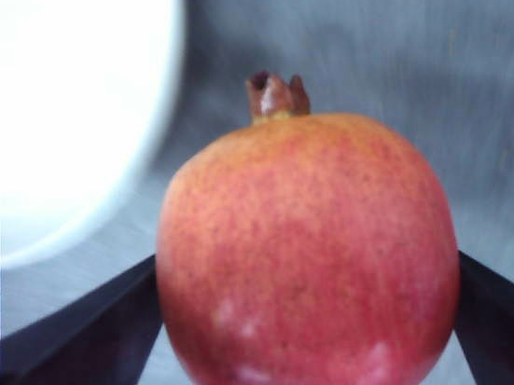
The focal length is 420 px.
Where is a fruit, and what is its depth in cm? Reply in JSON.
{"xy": [308, 254], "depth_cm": 7.7}
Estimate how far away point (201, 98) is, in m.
0.165
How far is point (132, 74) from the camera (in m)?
0.160
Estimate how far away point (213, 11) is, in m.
0.158
